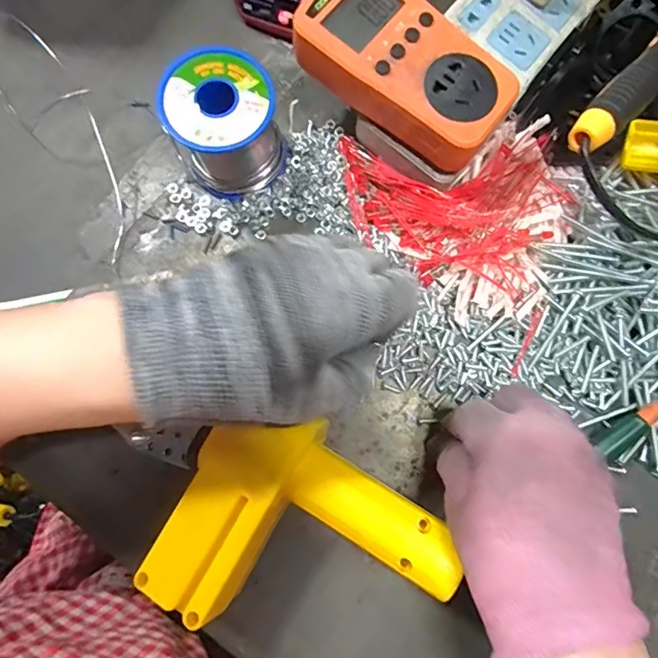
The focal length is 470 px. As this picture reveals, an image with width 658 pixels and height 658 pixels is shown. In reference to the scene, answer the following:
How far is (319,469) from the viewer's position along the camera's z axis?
0.244 metres

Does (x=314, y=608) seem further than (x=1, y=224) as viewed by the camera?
No

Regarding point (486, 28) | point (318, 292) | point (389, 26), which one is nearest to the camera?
point (318, 292)

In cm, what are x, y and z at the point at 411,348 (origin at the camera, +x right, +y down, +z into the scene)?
(5.4, 1.2, 30.0)

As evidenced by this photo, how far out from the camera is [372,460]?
0.968 feet

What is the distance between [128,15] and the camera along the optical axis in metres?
0.352

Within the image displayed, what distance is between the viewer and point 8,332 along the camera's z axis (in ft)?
0.643

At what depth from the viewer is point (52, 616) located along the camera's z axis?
0.830ft

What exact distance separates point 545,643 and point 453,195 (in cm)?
23.9

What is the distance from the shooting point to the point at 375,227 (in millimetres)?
311

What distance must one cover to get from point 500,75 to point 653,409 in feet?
0.719

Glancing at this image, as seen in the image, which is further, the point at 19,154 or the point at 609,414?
the point at 19,154

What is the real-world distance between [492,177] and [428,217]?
48 millimetres

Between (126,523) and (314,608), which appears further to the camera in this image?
(126,523)

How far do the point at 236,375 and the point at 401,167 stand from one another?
7.53 inches

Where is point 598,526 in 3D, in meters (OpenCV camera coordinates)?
(0.115, 0.084, 0.192)

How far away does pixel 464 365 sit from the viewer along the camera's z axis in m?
0.298

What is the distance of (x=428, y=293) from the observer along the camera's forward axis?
29.9cm

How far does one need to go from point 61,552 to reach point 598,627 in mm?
372

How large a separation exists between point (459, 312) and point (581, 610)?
0.173 meters

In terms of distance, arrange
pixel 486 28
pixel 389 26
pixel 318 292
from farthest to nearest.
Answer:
pixel 486 28 > pixel 389 26 > pixel 318 292

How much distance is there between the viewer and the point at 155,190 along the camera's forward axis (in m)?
0.331

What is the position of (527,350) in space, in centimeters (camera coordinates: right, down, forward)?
(12.8, 1.4, 29.3)
